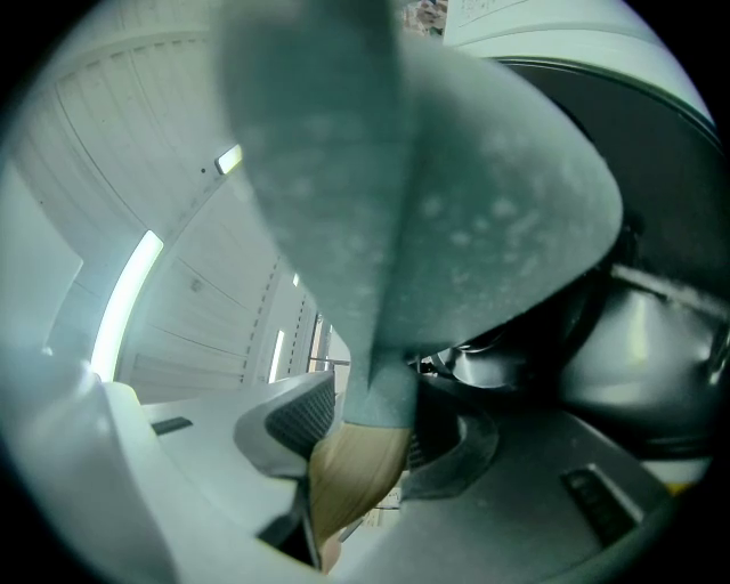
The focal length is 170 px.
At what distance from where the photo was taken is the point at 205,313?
1571 millimetres

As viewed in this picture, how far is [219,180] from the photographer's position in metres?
1.43

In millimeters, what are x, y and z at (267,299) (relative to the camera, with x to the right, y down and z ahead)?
(-1717, 177, 2846)

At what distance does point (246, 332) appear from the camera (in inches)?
92.10

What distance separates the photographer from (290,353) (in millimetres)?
3934

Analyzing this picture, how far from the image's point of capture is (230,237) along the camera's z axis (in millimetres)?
1891

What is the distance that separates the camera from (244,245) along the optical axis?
2.19m

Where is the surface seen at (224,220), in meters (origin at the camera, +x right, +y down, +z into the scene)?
(-1.736, -0.861, 1.715)

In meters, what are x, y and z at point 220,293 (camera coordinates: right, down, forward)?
(-1.793, 0.053, 1.799)

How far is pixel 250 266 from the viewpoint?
236.7cm

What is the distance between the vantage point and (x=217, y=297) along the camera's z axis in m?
1.75

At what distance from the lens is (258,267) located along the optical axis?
257.7 centimetres
